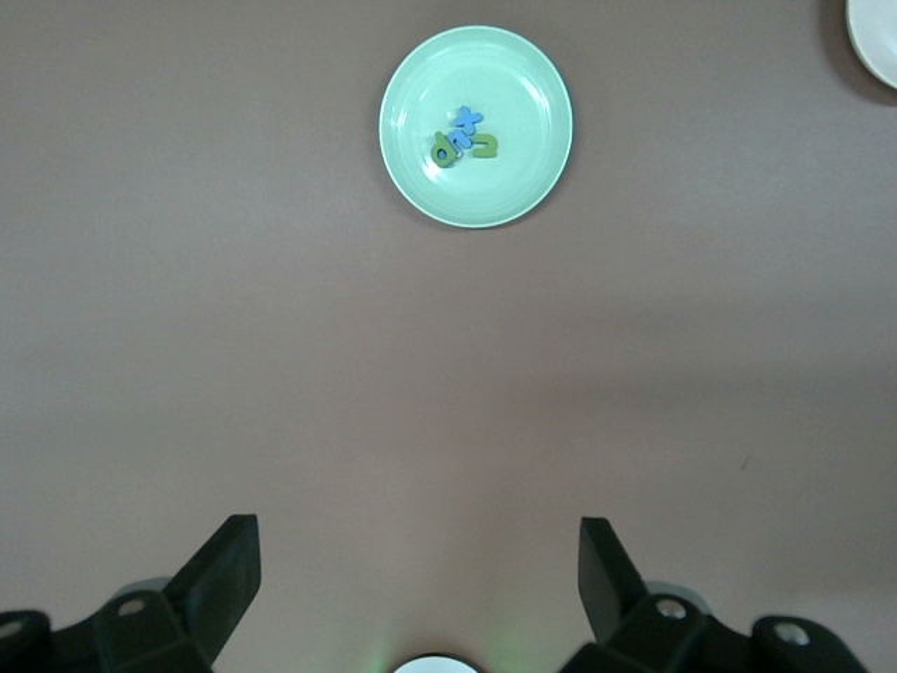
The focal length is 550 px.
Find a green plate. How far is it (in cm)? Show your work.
Location: (484, 69)
Edge pixels: (380, 126), (572, 126)
Span in pixels = 572 - 380 = 192 px
Physical span ≈ 19.9 cm
Distance = focal length · physical span / span in pixels = 550 · 19.9 / 192 = 57.0 cm
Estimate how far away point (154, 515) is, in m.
0.67
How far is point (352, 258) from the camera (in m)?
0.61
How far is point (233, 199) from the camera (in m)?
0.60
